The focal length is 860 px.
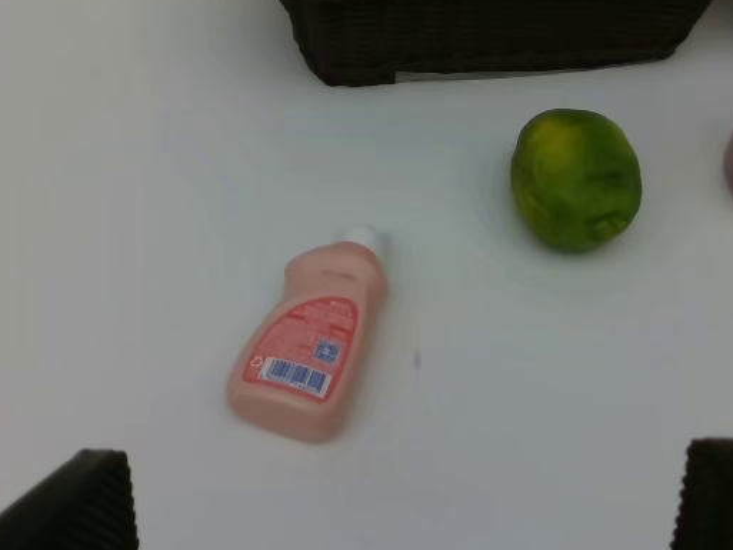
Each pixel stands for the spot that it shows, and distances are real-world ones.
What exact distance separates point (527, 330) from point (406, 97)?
0.18 meters

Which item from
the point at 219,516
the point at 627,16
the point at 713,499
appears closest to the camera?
the point at 713,499

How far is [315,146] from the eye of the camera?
1.629ft

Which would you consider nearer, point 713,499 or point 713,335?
point 713,499

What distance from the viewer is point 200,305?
0.43 m

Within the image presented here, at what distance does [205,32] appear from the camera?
0.56 meters

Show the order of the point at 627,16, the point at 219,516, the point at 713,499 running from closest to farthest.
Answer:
the point at 713,499
the point at 219,516
the point at 627,16

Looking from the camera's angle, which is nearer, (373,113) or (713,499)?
(713,499)

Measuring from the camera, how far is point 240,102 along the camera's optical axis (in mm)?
519

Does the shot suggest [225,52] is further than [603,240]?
Yes

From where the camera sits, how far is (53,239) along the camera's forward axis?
1.494 ft

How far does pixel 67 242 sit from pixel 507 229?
230 millimetres

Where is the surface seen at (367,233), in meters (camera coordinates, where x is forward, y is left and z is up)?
(0.424, -0.001, 0.020)

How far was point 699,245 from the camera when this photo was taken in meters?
0.45

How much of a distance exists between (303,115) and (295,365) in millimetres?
191

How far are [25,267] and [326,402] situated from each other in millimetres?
182

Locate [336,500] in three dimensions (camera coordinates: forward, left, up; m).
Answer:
(0.371, 0.013, -0.096)

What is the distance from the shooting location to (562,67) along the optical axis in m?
0.53

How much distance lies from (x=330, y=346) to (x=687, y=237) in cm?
20.6

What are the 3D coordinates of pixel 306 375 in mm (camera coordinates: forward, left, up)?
(373, 26, -43)

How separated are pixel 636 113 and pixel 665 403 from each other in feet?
0.64

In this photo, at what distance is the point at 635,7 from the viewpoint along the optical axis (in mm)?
481

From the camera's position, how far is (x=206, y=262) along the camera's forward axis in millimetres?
447
